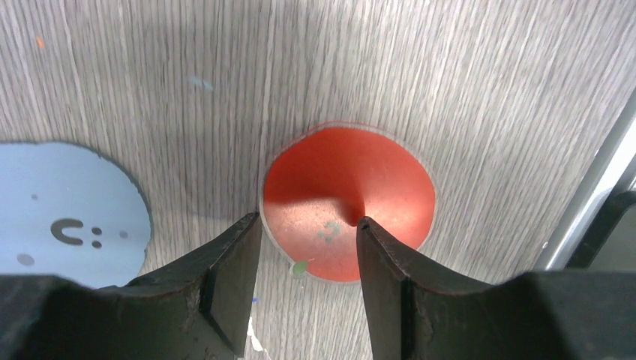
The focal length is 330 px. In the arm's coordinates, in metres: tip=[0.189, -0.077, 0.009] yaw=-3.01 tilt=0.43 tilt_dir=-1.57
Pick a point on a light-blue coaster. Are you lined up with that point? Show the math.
Light-blue coaster: pixel (76, 226)
Where the gripper would land: (307, 219)
Gap right in the picture ≈ -0.103 m
Gap up in the picture ≈ 0.001 m
Picture right, in the arm's axes = (cos(yaw), sin(yaw)) = (cos(-3.01), sin(-3.01)) = (-0.991, -0.131)
Picture up, in the arm's axes = (-sin(yaw), cos(yaw)) = (0.131, -0.991)
Move = gap right × picture right + gap up × picture up = -0.103 × (-0.991, -0.131) + 0.001 × (0.131, -0.991) = (0.102, 0.013) m
Goal = tip + move = (0.189, -0.077) + (0.102, 0.013) = (0.291, -0.064) m
Distance to move = √(0.102² + 0.013²) = 0.103 m
Lined up (within 0.02 m)? 0.103 ≥ 0.02, so no
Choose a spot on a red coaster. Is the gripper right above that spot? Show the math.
Red coaster: pixel (345, 176)
Where the gripper would land: (307, 219)
Gap right in the picture ≈ 0.017 m
Gap up in the picture ≈ 0.022 m
Picture right, in the arm's axes = (cos(yaw), sin(yaw)) = (cos(-3.01), sin(-3.01)) = (-0.991, -0.131)
Picture up, in the arm's axes = (-sin(yaw), cos(yaw)) = (0.131, -0.991)
Move = gap right × picture right + gap up × picture up = 0.017 × (-0.991, -0.131) + 0.022 × (0.131, -0.991) = (-0.014, -0.024) m
Goal = tip + move = (0.189, -0.077) + (-0.014, -0.024) = (0.175, -0.101) m
Distance to move = √((-0.014)² + (-0.024)²) = 0.028 m
Lined up (within 0.02 m)? 0.028 ≥ 0.02, so no
